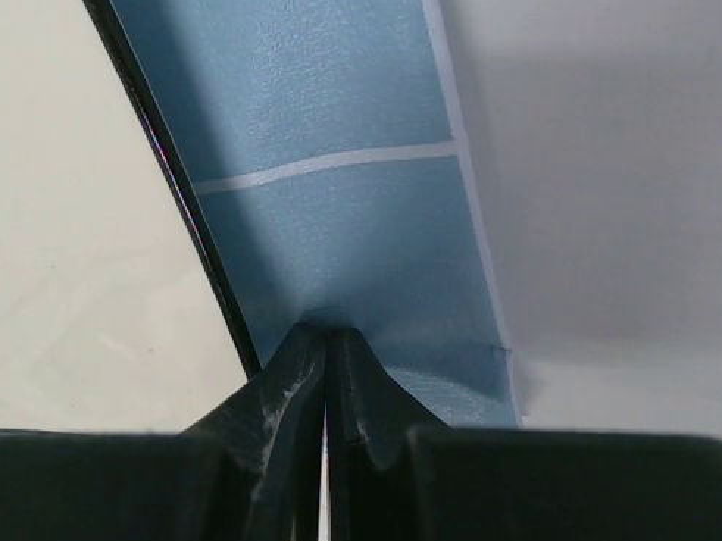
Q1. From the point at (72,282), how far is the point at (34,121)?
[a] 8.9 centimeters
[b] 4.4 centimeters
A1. b

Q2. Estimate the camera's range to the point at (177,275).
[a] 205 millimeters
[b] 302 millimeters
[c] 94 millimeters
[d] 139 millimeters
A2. d

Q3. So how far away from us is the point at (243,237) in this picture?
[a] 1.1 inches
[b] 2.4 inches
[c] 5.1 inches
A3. c

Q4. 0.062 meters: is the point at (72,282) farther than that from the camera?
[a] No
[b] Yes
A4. b

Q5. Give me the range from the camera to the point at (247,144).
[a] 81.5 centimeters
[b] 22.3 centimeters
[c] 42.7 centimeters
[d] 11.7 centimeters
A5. d

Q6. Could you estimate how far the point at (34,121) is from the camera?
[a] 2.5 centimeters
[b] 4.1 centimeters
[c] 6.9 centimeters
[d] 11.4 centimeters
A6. d

